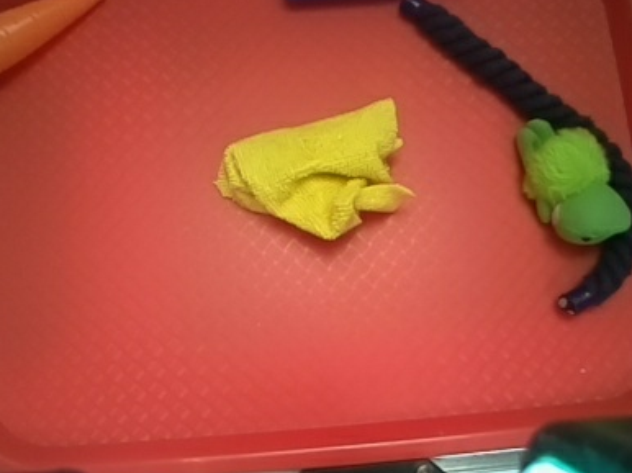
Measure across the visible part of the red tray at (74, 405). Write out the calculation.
Actual span ≈ 25.9 cm
Opposite edges: (297, 5), (331, 464)
Span in the image = √((331 - 297)² + (464 - 5)²) = 460 px
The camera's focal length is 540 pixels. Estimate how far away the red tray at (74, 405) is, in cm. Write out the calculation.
Depth = focal length × actual span / span in the image = 540 × 25.9 / 460 = 30.4 cm
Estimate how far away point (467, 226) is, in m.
0.303
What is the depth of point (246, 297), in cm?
29.7
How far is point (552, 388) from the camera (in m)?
0.297
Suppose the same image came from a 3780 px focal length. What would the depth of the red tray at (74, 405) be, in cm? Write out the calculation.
Depth = focal length × actual span / span in the image = 3780 × 25.9 / 460 = 212.8 cm
